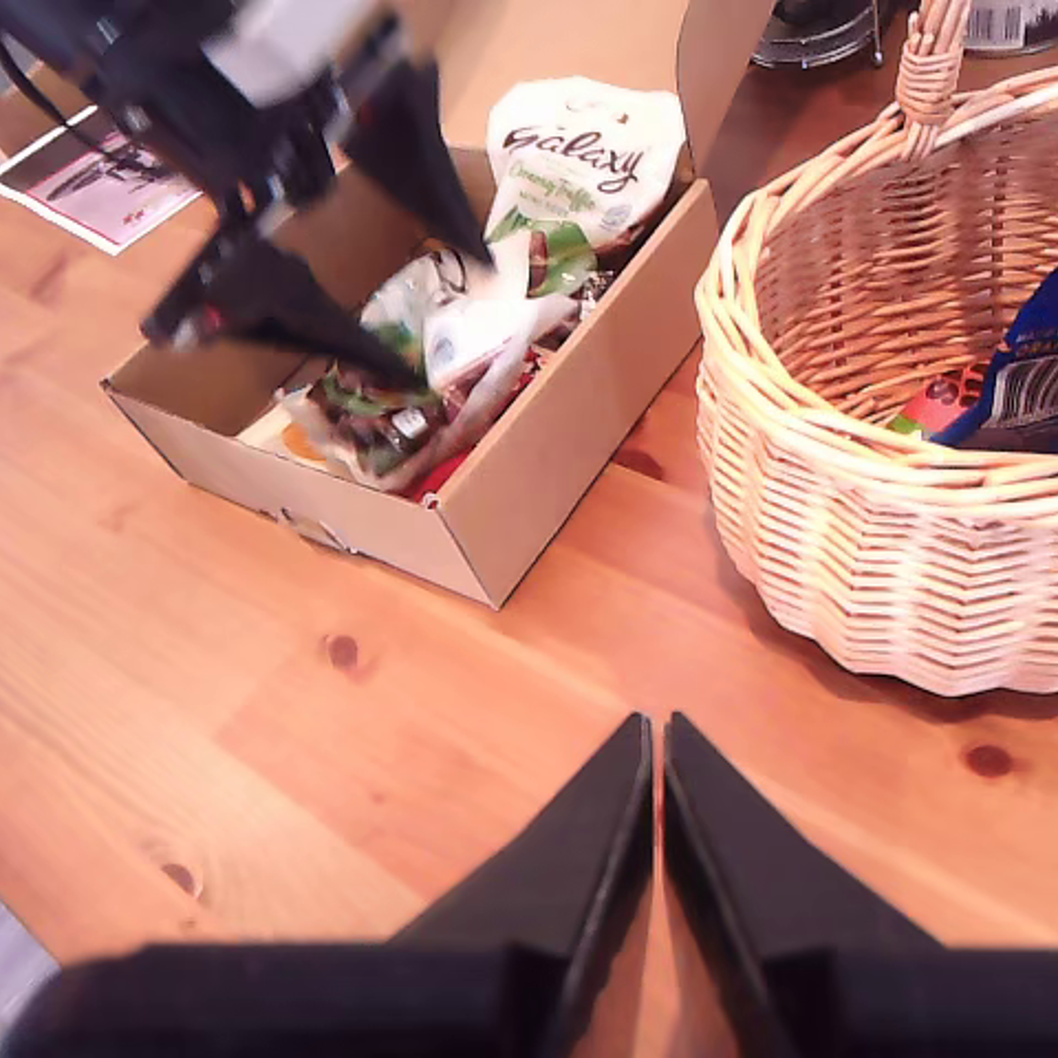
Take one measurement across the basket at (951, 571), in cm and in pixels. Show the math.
Actual size ≈ 20.4 cm
Edge pixels: (1013, 78), (1013, 688)
Apparent size = 688 - 78 = 610 px
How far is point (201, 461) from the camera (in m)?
0.449
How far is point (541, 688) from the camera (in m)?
0.373
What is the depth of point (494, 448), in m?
0.358
